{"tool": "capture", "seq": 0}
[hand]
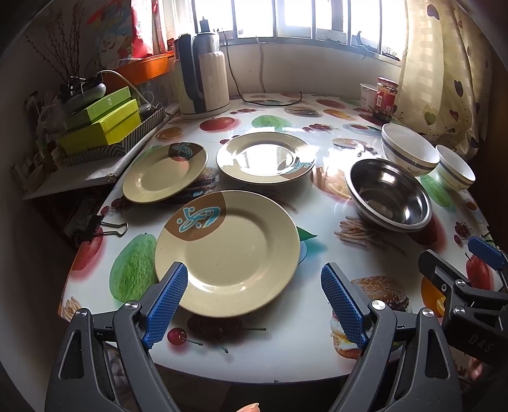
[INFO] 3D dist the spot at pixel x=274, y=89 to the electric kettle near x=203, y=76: 33.6cm
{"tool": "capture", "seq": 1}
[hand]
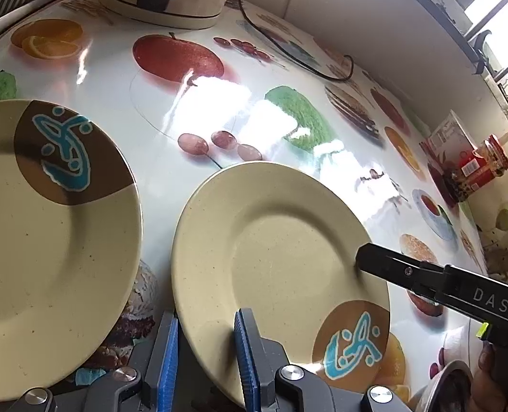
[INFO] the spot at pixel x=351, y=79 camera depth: 42.9cm
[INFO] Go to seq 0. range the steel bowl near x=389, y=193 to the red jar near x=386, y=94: 38.4cm
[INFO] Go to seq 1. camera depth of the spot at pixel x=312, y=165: 23.6cm
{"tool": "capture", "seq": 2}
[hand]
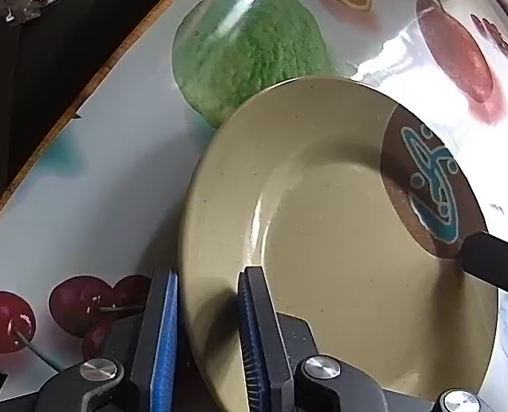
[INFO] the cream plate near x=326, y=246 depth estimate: 15.6cm
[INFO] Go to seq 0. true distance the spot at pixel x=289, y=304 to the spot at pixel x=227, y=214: 12.0cm
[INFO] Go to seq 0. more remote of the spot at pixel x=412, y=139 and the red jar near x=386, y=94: The red jar near x=386, y=94
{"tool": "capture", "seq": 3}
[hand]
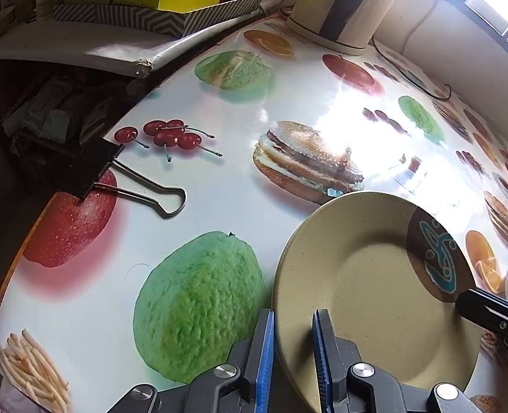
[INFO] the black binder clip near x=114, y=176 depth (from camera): 17.1cm
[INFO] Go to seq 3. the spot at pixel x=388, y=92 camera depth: 34.2cm
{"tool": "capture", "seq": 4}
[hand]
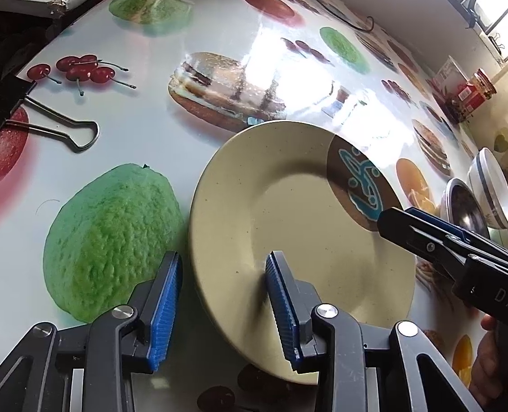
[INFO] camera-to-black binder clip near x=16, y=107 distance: 11.9cm
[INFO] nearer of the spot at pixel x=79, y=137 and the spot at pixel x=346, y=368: The spot at pixel x=346, y=368
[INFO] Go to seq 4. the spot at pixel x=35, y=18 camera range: 17.0cm
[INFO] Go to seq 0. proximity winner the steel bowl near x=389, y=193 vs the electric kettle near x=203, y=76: The steel bowl
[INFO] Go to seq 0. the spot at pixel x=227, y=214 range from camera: 22.4cm
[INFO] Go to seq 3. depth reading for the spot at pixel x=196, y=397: 6.0cm
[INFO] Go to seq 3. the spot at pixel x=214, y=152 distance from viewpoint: 19.9cm
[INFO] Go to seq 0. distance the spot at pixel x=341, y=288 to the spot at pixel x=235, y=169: 22.0cm
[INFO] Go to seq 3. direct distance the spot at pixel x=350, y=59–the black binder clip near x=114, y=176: 38.0cm
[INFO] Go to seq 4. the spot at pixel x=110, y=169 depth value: 13.7cm
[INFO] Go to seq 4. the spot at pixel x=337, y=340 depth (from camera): 6.6cm
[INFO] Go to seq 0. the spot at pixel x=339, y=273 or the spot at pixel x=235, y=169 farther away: The spot at pixel x=235, y=169
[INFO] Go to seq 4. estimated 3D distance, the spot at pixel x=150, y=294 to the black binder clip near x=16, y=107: 15.2cm
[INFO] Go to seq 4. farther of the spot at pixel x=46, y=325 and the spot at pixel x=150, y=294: The spot at pixel x=150, y=294
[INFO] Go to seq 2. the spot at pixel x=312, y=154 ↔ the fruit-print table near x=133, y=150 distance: 6.2cm
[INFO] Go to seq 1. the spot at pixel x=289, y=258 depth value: 16.1cm
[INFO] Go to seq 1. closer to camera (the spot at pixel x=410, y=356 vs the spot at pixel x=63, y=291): The spot at pixel x=63, y=291
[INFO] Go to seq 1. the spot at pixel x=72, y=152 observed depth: 12.1cm
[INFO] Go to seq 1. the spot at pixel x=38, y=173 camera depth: 11.3cm
